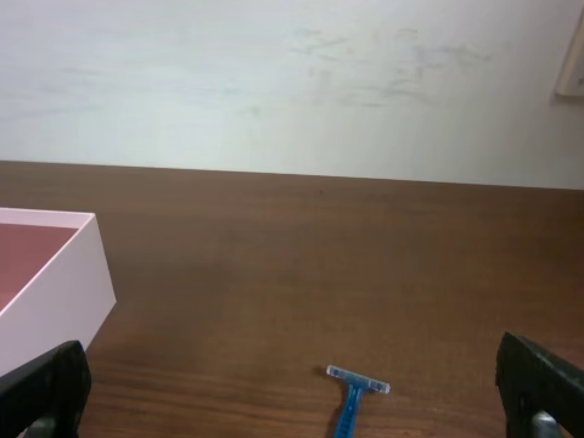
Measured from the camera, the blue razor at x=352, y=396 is 281 millimetres away.
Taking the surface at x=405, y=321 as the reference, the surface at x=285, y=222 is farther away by 144 millimetres.
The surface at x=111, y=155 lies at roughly 637 millimetres from the camera.
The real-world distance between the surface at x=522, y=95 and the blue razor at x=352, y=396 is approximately 512 millimetres.
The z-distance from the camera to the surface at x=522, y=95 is 576 millimetres.
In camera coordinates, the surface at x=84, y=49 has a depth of 560 millimetres.
